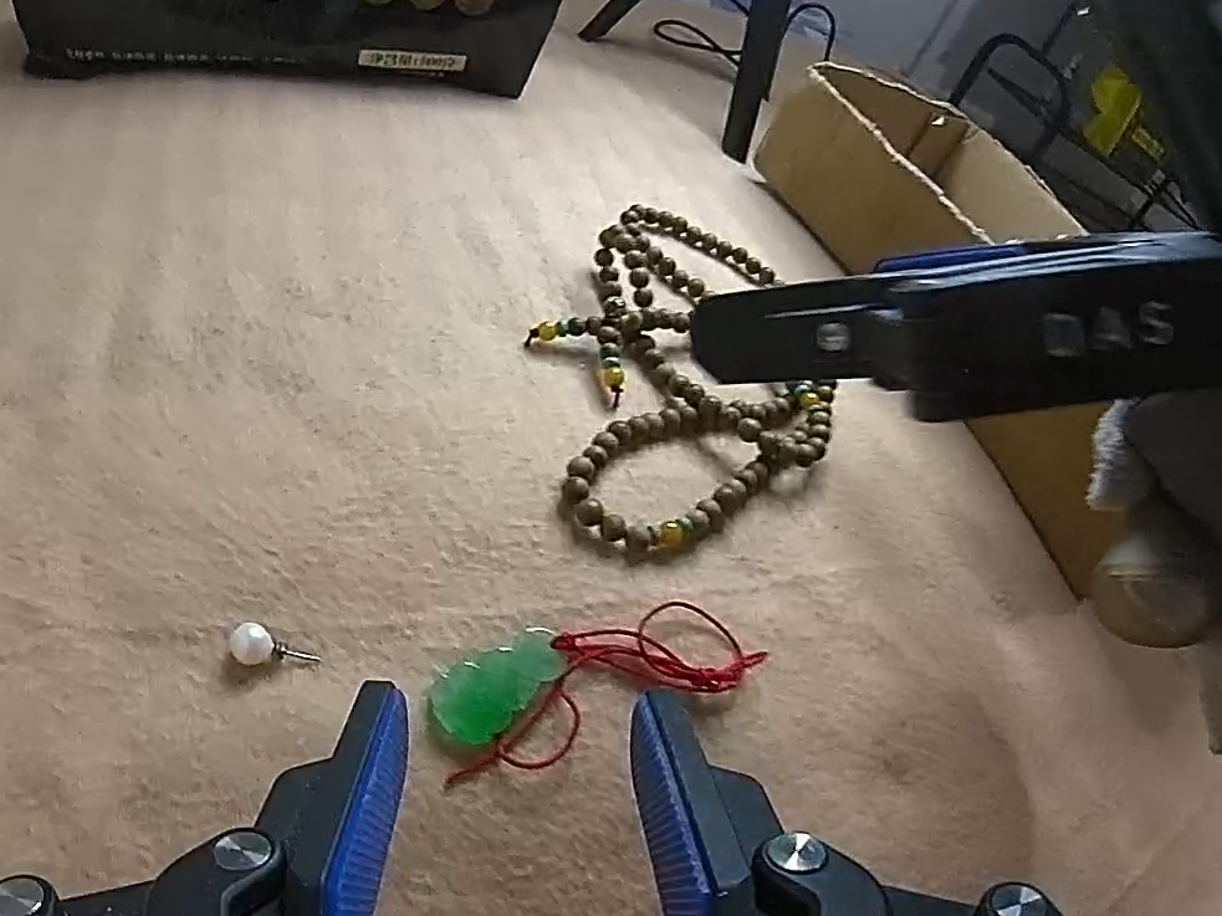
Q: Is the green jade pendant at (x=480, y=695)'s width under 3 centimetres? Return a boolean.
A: True
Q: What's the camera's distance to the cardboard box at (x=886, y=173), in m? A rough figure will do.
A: I'd estimate 0.26 metres.
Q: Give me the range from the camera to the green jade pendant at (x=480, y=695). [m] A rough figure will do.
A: Depth: 0.15 metres.
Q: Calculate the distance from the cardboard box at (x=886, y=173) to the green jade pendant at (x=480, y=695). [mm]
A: They're about 254 millimetres apart.
